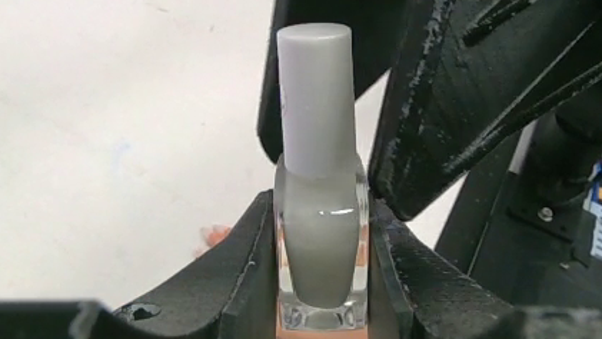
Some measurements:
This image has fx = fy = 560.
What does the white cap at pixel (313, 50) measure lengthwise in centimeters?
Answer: Best guess, 3.5 cm.
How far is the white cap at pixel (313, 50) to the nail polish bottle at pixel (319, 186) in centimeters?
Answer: About 3.4 cm apart.
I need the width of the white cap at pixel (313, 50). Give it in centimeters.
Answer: That'd be about 1.5 cm.
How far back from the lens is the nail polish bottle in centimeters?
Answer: Depth: 12.9 cm.
